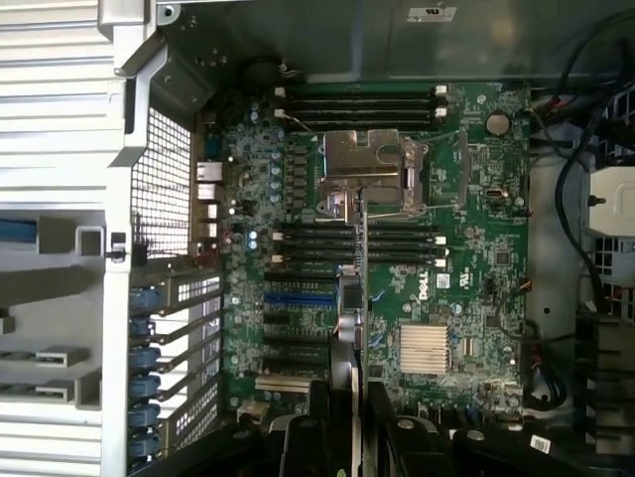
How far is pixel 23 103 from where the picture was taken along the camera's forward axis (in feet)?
1.417

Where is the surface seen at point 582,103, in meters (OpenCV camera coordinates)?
(0.236, -0.124, 0.343)

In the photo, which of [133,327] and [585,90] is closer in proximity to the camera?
[133,327]

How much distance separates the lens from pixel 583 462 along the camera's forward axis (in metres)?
0.298

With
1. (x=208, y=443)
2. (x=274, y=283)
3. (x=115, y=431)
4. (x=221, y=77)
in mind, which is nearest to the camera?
(x=208, y=443)

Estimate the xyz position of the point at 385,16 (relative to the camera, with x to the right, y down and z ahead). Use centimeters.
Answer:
(4.8, -15.6, 26.7)

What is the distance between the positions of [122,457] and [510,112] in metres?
0.404

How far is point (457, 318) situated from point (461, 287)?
2.9 centimetres

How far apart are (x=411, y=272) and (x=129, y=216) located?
0.242 metres

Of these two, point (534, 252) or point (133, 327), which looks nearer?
point (133, 327)

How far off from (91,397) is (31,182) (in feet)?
0.801

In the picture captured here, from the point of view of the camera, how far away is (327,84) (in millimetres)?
371

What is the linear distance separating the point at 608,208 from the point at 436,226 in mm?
130

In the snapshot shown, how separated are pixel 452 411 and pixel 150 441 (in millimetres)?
257

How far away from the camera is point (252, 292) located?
0.382m

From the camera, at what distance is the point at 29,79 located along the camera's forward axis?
1.413ft

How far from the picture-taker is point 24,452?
1.404ft

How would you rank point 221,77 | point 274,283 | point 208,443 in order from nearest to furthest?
point 208,443
point 221,77
point 274,283

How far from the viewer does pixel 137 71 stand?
249 millimetres

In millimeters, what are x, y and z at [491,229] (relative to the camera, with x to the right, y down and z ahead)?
(160, -13, 355)

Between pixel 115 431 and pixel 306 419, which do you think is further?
pixel 115 431

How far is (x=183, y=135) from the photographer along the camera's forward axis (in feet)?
1.085

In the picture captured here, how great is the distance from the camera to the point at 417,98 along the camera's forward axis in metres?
0.361
